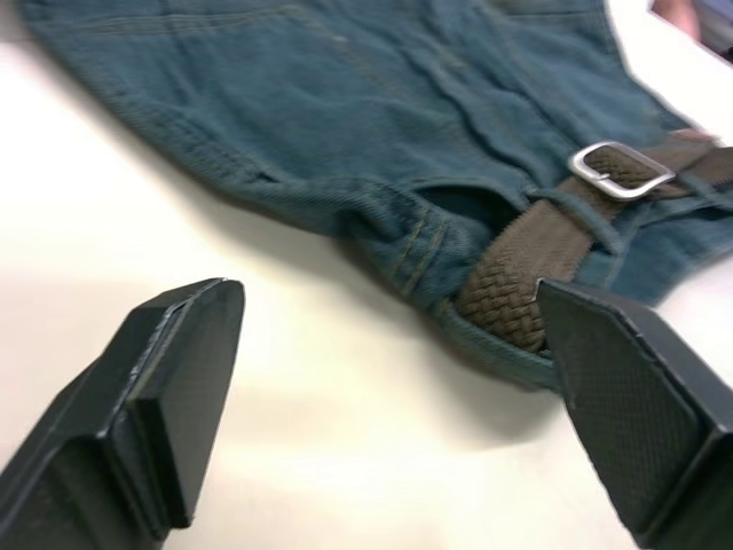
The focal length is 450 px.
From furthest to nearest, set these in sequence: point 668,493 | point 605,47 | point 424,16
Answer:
point 605,47 > point 424,16 > point 668,493

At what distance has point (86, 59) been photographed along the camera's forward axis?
196mm

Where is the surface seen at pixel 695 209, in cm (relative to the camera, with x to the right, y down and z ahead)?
(19.1, -3.6, 25.7)

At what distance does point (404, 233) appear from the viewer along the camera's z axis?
0.541ft

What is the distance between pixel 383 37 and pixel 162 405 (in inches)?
12.48

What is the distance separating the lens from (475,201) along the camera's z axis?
20.3 cm

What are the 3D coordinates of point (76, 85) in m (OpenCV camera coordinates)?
(-0.125, -0.080, 0.193)

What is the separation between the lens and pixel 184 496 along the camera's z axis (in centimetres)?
6.6

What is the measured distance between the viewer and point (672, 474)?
60mm

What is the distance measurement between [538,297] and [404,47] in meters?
0.271

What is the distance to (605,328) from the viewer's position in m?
0.073

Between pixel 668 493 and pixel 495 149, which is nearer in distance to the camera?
pixel 668 493

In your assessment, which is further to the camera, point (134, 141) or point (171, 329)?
point (134, 141)

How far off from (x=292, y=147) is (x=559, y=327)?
14.5cm

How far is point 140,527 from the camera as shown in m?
0.062

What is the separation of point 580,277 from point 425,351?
2.64 inches

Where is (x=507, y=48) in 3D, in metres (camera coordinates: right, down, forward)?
(0.120, -0.187, 0.377)

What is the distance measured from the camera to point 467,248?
167 millimetres

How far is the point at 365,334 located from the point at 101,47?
0.179m

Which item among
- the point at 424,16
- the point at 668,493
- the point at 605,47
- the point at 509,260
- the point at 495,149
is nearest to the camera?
the point at 668,493

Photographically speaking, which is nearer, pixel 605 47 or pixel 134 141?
pixel 134 141

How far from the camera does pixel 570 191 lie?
0.715 ft

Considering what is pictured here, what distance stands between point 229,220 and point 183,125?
4.8 cm
